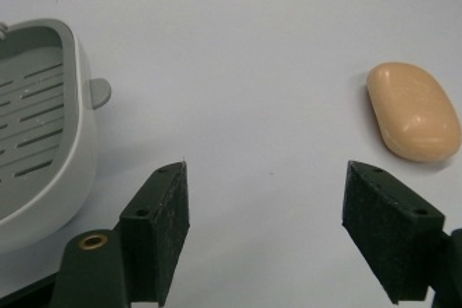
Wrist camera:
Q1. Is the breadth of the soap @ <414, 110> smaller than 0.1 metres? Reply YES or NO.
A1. YES.

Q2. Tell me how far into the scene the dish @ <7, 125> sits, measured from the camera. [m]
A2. I'd say 0.145 metres.

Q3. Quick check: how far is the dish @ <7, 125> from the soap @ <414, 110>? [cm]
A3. My estimate is 23.9 centimetres.

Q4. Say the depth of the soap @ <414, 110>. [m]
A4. About 0.203 metres from the camera.

